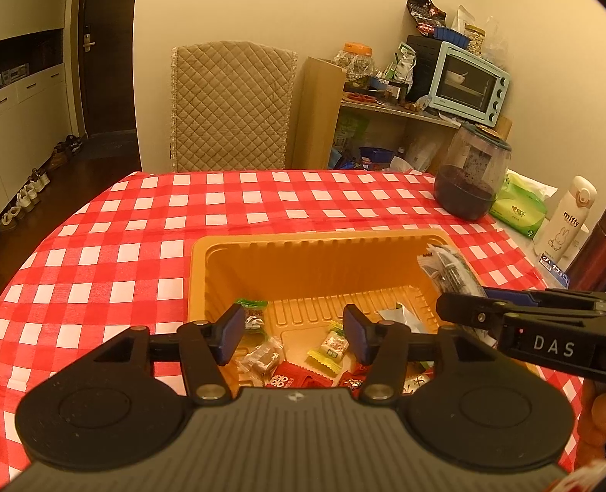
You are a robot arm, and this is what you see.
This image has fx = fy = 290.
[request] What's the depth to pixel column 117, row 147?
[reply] Approx. 2088 millimetres
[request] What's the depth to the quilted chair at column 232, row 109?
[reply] Approx. 885 millimetres
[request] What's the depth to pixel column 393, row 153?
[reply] Approx. 1179 millimetres
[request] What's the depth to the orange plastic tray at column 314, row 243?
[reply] Approx. 262 millimetres
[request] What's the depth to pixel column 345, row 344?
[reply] Approx. 240 millimetres
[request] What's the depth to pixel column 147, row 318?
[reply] Approx. 236 millimetres
